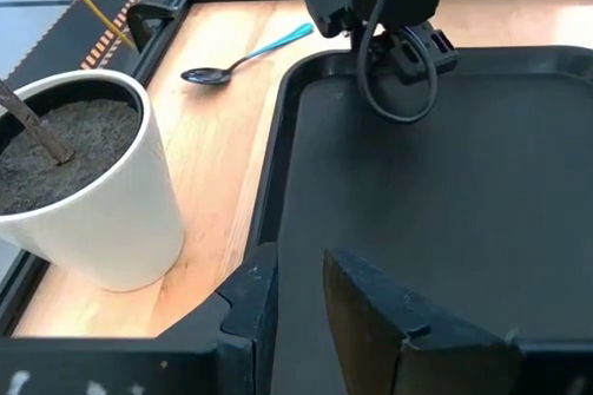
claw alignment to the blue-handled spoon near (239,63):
left 1.8 inches / up 2.1 inches
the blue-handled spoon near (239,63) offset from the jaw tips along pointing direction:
16.4 inches
